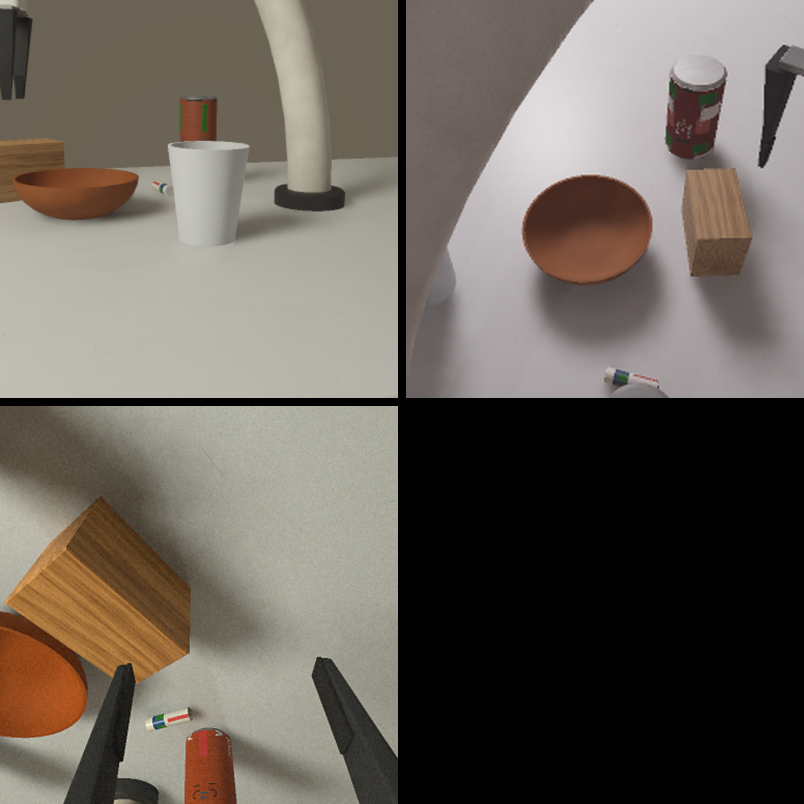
How far is it from the battery seen at (x=169, y=719) over to the block seen at (x=108, y=596), in metres?
Answer:
0.213 m
Give the 3D distance separating the bowl seen at (x=4, y=676) and the can seen at (x=210, y=768). (in metres)
Answer:
0.221 m
Between the point at (x=205, y=524) and the point at (x=329, y=443), how far is it, in metres?
Answer:
0.089 m
Estimate depth: the block seen at (x=108, y=596). (in metres)
Answer:
0.175 m
The point at (x=239, y=490) to the point at (x=162, y=795), how far, in metres?
Answer:
0.446 m
In this image, is the bowl seen at (x=4, y=676) over 0.6 m away from the camera?
Answer:
nope
From this vantage point, how far off is the battery seen at (x=169, y=719), in metres?
Answer:
0.346 m
closer to camera: the can seen at (x=210, y=768) or the point at (x=205, y=524)?
Answer:
the point at (x=205, y=524)
